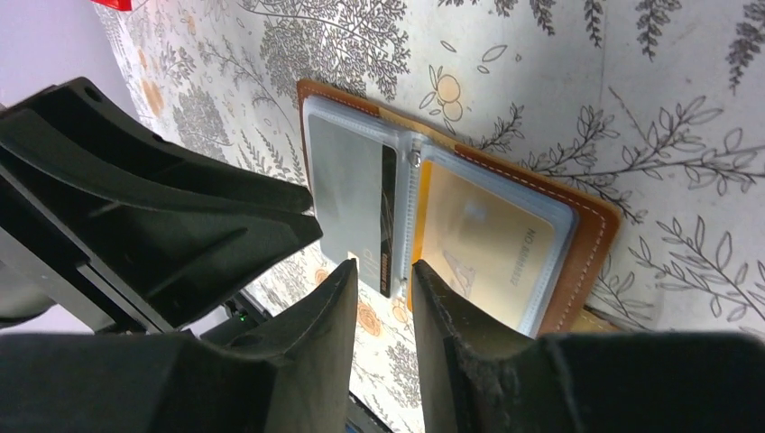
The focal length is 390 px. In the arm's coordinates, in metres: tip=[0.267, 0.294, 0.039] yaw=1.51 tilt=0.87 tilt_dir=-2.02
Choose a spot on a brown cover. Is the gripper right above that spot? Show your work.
Brown cover: pixel (566, 317)
Spot straight below the gripper: (428, 242)
Error right in the image ≈ 0.058 m
Error up in the image ≈ -0.003 m
Image right, in the arm's axes = (cos(yaw), sin(yaw)) = (cos(1.51), sin(1.51)) = (0.061, 0.998)
Image up, in the arm's axes = (-sin(yaw), cos(yaw)) = (-0.998, 0.061)
Move = error right * image right + error up * image up = 0.058 * (0.061, 0.998) + (-0.003) * (-0.998, 0.061) = (0.007, 0.058) m
New position = tip + move = (0.267, 0.294) + (0.007, 0.058) = (0.274, 0.352) m
Length of the move = sqrt(0.007^2 + 0.058^2) = 0.058 m
Lined up (within 0.02 m)? 0.058 >= 0.02, so no
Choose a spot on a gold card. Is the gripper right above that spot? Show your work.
Gold card: pixel (487, 239)
Spot straight below the gripper: (428, 242)
Error right in the image ≈ 0.026 m
Error up in the image ≈ 0.015 m
Image right, in the arm's axes = (cos(yaw), sin(yaw)) = (cos(1.51), sin(1.51)) = (0.061, 0.998)
Image up, in the arm's axes = (-sin(yaw), cos(yaw)) = (-0.998, 0.061)
Move = error right * image right + error up * image up = 0.026 * (0.061, 0.998) + 0.015 * (-0.998, 0.061) = (-0.013, 0.027) m
New position = tip + move = (0.267, 0.294) + (-0.013, 0.027) = (0.254, 0.321) m
Length of the move = sqrt((-0.013)^2 + 0.027^2) = 0.030 m
Lined up (within 0.02 m)? 0.030 >= 0.02, so no
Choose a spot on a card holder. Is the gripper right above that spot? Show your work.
Card holder: pixel (420, 198)
Spot straight below the gripper: (428, 242)
Error right in the image ≈ -0.005 m
Error up in the image ≈ 0.019 m
Image right, in the arm's axes = (cos(yaw), sin(yaw)) = (cos(1.51), sin(1.51)) = (0.061, 0.998)
Image up, in the arm's axes = (-sin(yaw), cos(yaw)) = (-0.998, 0.061)
Move = error right * image right + error up * image up = -0.005 * (0.061, 0.998) + 0.019 * (-0.998, 0.061) = (-0.019, -0.004) m
New position = tip + move = (0.267, 0.294) + (-0.019, -0.004) = (0.248, 0.290) m
Length of the move = sqrt((-0.019)^2 + (-0.004)^2) = 0.019 m
Lined up (within 0.02 m)? 0.019 < 0.02, so yes
